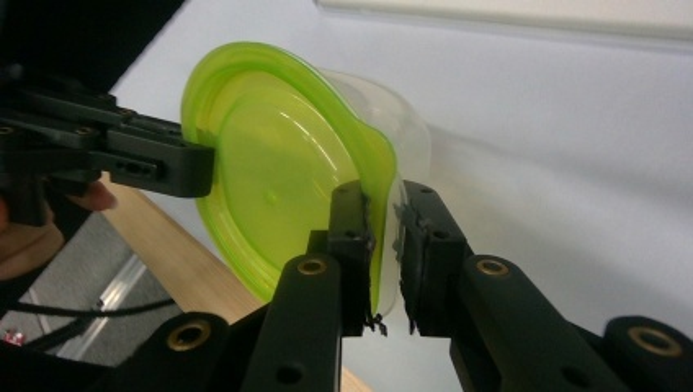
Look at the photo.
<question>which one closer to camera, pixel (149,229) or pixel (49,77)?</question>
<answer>pixel (49,77)</answer>
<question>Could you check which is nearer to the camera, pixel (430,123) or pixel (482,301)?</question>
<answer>pixel (482,301)</answer>
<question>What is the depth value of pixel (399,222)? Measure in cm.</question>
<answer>9.5 cm</answer>
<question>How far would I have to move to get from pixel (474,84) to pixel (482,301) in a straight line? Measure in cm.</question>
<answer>18.8 cm</answer>
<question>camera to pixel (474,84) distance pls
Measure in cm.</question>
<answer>21.9 cm</answer>
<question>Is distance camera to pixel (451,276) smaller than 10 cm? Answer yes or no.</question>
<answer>yes</answer>
